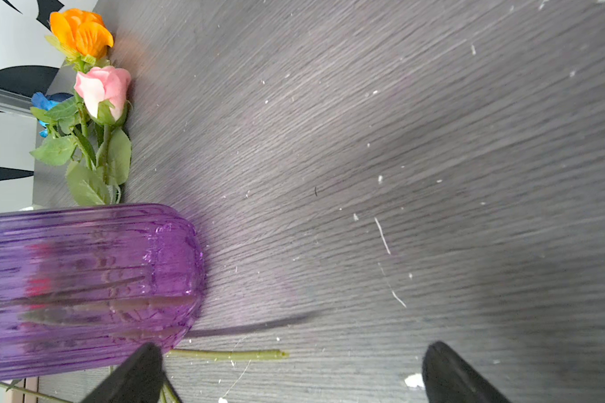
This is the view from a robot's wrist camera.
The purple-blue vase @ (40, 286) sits 6 inches from the gripper's fingertips.
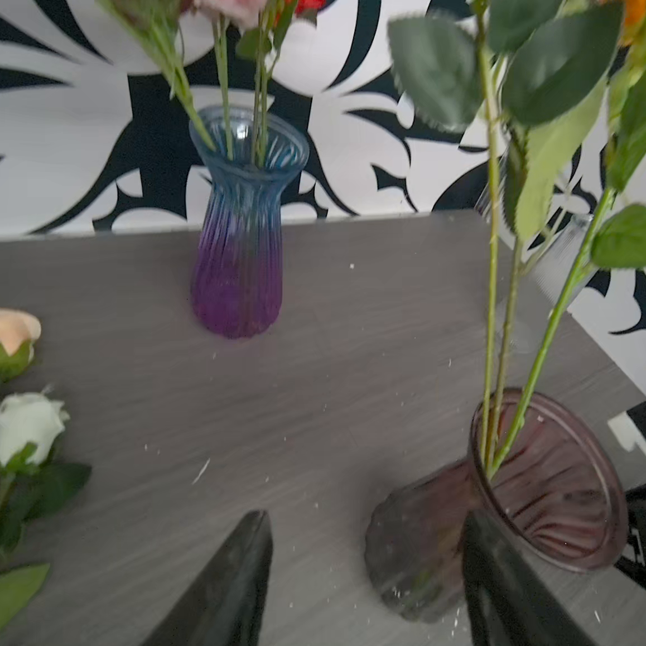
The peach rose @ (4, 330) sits 16 inches from the gripper's fingertips.
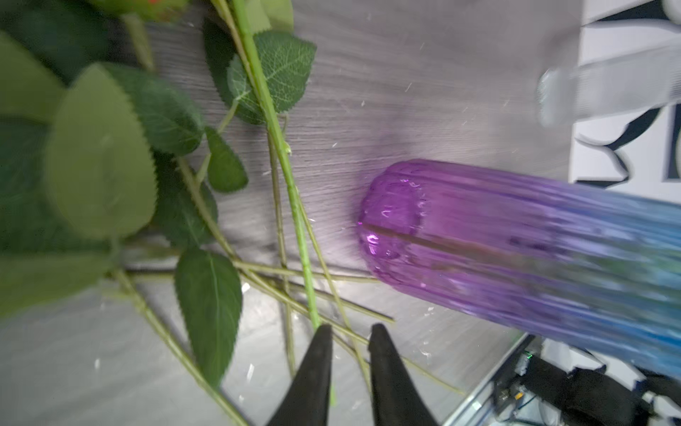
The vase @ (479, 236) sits 4 inches from the gripper's fingertips.
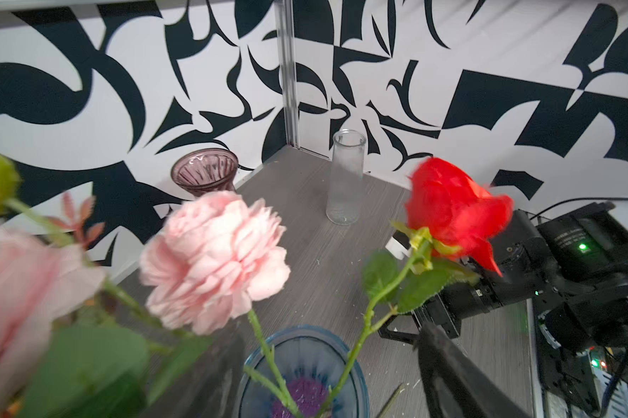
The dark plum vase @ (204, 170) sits 14 inches from the gripper's fingertips.
